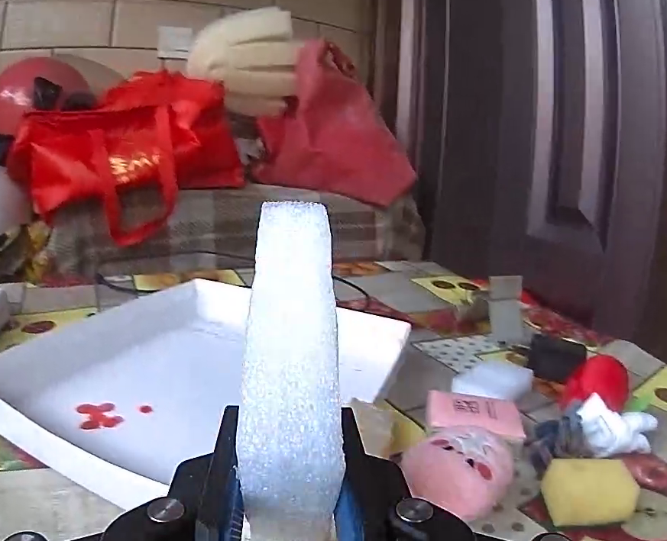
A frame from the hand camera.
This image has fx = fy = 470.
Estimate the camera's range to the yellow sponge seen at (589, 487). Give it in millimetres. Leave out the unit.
229
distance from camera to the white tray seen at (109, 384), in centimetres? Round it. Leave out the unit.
34
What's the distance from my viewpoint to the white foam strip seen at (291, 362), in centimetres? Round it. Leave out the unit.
10
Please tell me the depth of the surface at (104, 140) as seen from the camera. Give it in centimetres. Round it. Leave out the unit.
70
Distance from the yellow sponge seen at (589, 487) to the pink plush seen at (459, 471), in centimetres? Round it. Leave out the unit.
9
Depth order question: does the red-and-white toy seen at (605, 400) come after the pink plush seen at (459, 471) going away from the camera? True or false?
True
